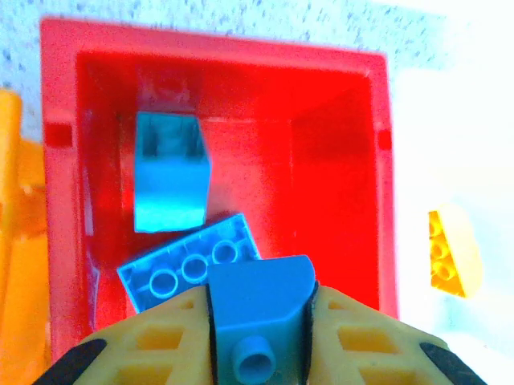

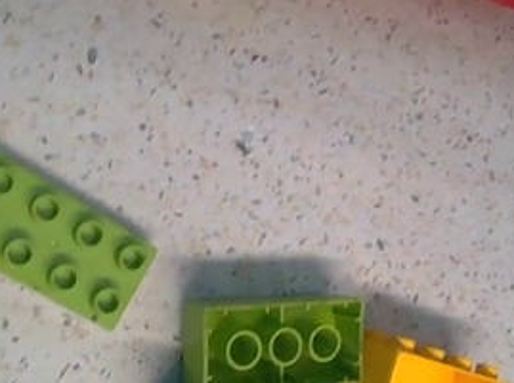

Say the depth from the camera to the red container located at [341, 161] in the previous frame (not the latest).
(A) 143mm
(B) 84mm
(A) 143mm
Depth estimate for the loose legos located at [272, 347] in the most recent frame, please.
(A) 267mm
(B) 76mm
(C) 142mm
(A) 267mm
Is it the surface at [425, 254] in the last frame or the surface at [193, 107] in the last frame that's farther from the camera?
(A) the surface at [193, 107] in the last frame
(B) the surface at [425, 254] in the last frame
(B) the surface at [425, 254] in the last frame
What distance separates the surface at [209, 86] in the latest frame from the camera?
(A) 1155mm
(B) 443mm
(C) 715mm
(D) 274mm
(D) 274mm
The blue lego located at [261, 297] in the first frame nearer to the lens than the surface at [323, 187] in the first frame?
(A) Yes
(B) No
(A) Yes
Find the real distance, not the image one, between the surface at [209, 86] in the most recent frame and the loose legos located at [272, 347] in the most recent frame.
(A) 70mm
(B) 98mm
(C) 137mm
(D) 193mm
(B) 98mm
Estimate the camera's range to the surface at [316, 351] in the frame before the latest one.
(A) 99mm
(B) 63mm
(B) 63mm
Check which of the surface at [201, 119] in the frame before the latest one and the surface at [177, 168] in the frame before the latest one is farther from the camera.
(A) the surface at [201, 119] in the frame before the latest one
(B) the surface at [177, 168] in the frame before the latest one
(A) the surface at [201, 119] in the frame before the latest one
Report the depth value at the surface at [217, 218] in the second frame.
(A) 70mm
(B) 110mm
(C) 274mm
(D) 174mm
(C) 274mm
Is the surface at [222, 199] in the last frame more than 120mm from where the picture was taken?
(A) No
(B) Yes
(B) Yes
